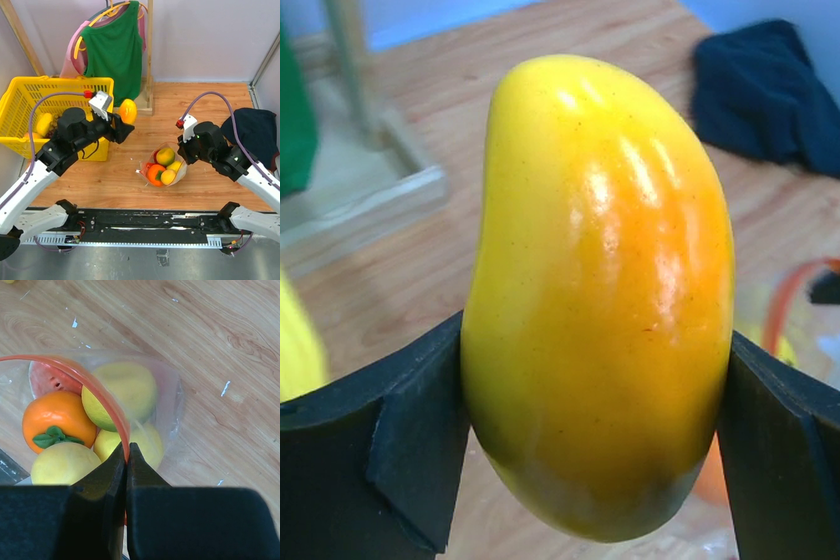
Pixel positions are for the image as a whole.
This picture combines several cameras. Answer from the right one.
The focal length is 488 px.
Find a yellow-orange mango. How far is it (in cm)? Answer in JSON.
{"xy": [596, 299], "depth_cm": 9.5}
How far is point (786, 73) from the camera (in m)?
0.66
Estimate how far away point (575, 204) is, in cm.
9.5
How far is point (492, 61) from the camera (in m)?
0.64
